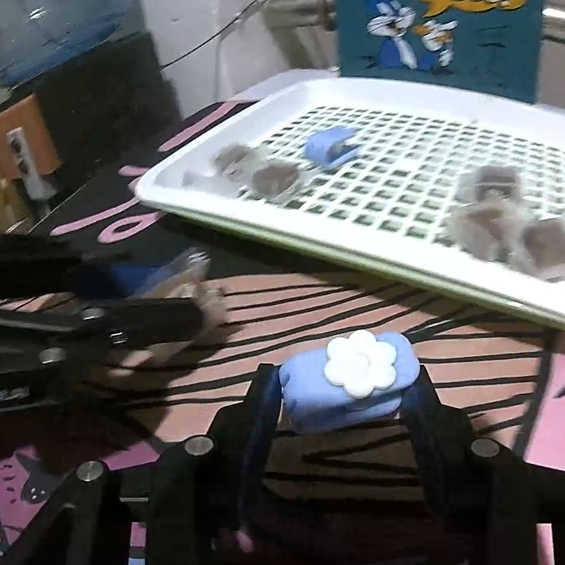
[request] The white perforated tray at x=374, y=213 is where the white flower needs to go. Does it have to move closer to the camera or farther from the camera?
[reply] Farther
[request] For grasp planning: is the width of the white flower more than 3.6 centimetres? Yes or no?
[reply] No
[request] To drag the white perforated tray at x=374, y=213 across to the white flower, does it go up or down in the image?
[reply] Down
